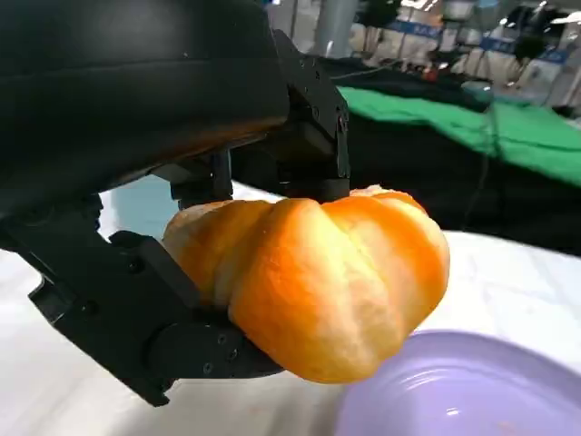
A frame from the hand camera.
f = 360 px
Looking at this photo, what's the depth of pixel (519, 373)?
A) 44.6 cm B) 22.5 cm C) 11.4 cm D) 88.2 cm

B)

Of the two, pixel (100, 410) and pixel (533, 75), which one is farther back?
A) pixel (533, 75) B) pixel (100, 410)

A)

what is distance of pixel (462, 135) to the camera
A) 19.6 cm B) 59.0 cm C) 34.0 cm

B)

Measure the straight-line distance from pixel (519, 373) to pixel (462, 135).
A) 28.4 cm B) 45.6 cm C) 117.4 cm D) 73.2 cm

B)

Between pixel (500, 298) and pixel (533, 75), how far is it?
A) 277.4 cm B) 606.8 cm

B)

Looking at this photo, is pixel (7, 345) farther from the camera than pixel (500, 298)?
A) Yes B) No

B)

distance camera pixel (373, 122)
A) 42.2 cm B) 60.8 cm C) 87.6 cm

B)

